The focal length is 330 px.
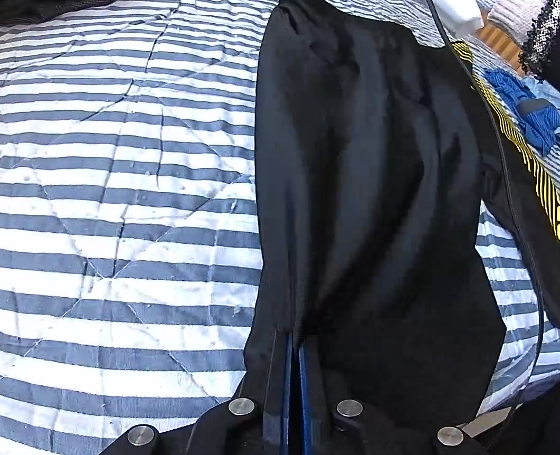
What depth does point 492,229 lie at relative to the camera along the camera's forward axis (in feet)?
0.82

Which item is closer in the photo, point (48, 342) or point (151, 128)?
point (48, 342)

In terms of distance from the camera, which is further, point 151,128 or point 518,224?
point 518,224

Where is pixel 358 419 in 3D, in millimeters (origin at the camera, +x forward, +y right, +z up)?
(68, 19, -47)

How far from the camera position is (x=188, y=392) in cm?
12.1

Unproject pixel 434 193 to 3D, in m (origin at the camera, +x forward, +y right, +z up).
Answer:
(0.196, 0.101, 0.024)

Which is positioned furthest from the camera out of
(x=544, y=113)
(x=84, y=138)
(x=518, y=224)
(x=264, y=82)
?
(x=544, y=113)

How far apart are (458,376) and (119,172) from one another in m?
0.23

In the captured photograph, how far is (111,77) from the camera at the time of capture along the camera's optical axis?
20.7cm

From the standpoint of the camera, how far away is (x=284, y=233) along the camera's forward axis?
150 millimetres

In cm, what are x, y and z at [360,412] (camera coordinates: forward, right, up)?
(7.1, 2.0, -4.7)

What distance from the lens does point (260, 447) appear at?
62 millimetres

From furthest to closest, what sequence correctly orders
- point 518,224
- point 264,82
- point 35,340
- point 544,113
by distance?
1. point 544,113
2. point 518,224
3. point 264,82
4. point 35,340

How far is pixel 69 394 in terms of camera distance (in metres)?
0.10

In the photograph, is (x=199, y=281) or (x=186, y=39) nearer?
(x=199, y=281)

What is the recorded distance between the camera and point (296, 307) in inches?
4.96

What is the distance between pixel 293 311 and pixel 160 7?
362 millimetres

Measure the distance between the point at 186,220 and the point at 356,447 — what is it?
13.3 centimetres

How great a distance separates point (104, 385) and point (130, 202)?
0.09 m

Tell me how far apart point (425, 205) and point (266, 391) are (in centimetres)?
15.7

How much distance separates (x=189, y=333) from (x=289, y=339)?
4.9 centimetres

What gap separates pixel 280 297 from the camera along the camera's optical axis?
136mm

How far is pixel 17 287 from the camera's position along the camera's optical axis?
11.7 centimetres
